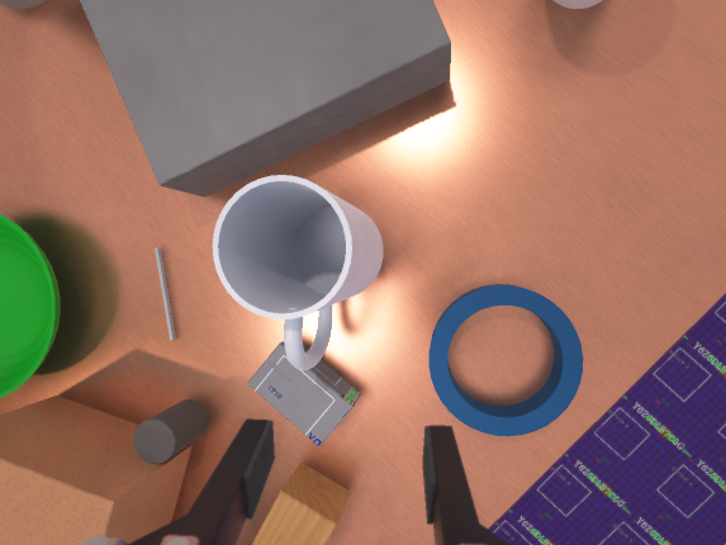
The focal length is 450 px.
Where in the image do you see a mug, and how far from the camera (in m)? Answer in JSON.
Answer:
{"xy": [294, 256], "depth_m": 0.337}

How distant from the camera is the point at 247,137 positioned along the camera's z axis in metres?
0.285

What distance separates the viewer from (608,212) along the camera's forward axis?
29.8 cm

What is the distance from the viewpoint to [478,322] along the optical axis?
1.041ft

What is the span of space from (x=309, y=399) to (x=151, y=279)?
0.161 m

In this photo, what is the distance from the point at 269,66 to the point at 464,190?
15.1 cm

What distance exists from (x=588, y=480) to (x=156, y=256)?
1.285 meters

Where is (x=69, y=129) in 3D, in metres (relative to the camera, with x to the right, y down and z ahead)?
(-0.230, -0.113, 0.372)

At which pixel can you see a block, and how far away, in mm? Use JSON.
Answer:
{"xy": [302, 520], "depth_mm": 300}

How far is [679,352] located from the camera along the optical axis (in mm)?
1131

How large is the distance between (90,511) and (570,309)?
0.333 meters

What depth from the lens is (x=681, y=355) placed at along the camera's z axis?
1131 millimetres

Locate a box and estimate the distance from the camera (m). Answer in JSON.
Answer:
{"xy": [304, 394], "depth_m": 0.311}

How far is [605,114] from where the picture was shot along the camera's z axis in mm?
297

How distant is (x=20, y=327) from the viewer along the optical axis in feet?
1.250

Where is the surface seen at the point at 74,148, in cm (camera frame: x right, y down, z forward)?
(-22.6, -9.8, 37.2)

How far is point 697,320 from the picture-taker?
28.9 cm

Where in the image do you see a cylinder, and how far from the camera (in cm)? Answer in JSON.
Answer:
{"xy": [170, 431], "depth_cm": 31.5}
